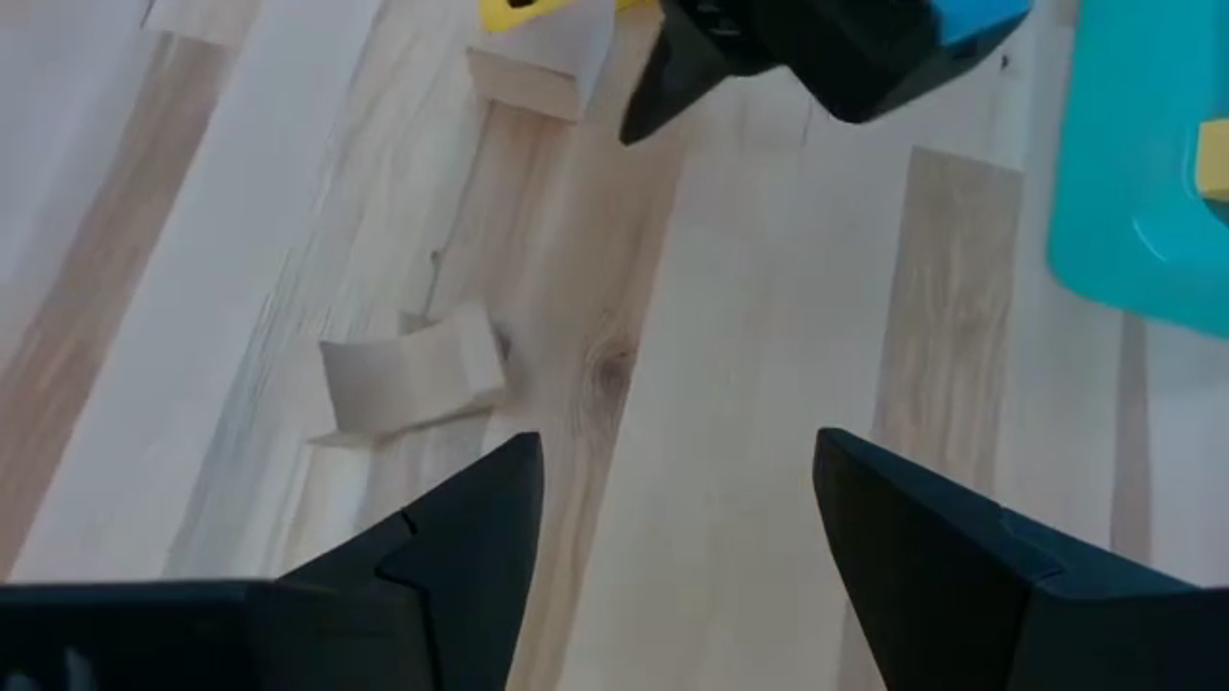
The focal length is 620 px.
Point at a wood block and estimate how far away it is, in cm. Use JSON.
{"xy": [381, 386], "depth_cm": 20.8}
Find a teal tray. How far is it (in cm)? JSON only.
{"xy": [1137, 231], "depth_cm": 19.4}
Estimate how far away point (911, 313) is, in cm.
23.1
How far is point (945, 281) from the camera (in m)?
0.235
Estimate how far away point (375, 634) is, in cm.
5.0
